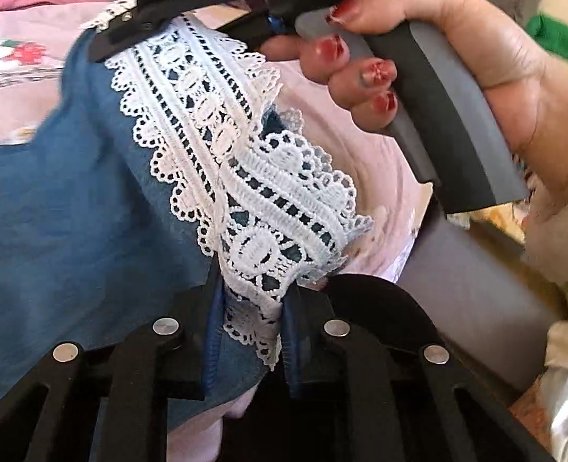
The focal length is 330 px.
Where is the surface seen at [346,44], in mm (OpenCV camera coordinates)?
(28, -76, 119)

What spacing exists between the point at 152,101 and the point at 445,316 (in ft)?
2.652

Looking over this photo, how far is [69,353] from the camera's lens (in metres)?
0.062

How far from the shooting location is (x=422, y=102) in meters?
0.116

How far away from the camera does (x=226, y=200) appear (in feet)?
0.361

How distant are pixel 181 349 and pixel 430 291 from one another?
77.3cm

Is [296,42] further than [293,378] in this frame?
Yes

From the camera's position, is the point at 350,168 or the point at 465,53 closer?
the point at 465,53

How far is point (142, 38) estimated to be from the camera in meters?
0.135

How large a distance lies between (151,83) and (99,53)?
1.84 inches

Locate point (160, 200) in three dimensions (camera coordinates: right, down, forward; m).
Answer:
(-0.052, -0.012, 0.132)

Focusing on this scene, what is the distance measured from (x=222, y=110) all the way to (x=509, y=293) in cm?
72.5

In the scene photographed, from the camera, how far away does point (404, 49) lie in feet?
0.363

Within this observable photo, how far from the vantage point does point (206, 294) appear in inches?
3.77

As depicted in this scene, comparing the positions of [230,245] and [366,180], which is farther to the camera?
[366,180]

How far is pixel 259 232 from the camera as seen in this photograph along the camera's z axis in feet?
0.351

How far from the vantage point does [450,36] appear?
4.12 inches

